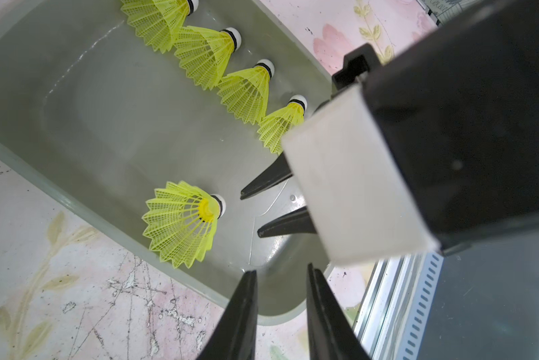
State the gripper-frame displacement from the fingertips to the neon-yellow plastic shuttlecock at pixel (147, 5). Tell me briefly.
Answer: 0.144 m left, 0.112 m up and 0.221 m forward, relative to the hand.
